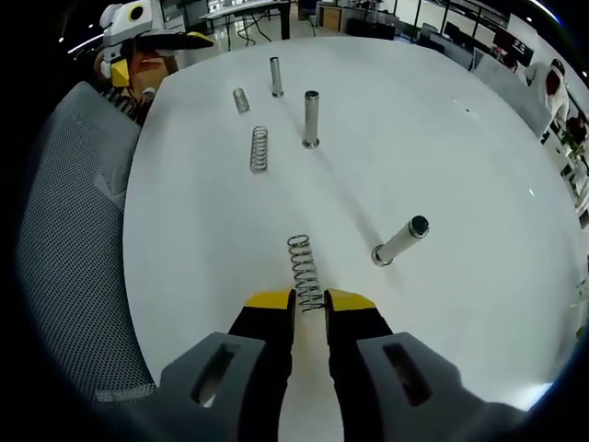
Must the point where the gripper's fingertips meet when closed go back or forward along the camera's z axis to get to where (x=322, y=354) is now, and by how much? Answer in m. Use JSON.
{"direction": "back", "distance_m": 0.023}

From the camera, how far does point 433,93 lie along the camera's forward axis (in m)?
0.322

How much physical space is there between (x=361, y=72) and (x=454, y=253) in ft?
1.313

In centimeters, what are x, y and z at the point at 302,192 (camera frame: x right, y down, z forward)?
(0.0, -1.7, 16.7)

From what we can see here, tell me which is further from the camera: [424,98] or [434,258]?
[424,98]

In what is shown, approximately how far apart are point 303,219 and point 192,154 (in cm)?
15.6

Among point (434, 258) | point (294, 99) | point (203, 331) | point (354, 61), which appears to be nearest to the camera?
point (203, 331)

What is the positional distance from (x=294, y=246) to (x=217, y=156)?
13.3 centimetres

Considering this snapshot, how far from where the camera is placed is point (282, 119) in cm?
22.6

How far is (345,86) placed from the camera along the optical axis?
0.289 metres

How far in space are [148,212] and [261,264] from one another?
0.139 m

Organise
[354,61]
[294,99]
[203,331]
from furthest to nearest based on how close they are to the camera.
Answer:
[354,61]
[294,99]
[203,331]

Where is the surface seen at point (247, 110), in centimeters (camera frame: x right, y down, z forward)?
(-7.7, -14.5, 24.0)

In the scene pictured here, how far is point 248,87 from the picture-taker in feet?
0.938

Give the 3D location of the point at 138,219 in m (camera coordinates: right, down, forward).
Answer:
(-0.174, 0.007, 0.153)

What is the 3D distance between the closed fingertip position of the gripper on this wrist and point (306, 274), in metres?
0.020

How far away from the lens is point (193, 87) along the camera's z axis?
1.040 feet

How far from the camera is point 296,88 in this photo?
277 millimetres

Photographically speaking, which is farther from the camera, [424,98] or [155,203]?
[424,98]

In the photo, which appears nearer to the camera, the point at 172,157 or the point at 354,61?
the point at 172,157

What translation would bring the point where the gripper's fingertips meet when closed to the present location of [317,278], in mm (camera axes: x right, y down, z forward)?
(6, -16, 4)

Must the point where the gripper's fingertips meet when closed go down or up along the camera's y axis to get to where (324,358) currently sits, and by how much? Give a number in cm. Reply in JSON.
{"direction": "down", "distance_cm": 3.3}

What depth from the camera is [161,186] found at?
0.572 ft

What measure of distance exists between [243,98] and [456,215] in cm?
31.8

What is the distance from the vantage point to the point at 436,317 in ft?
0.357

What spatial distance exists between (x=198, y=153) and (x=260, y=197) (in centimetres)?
10.8

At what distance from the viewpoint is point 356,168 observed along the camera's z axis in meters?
0.183
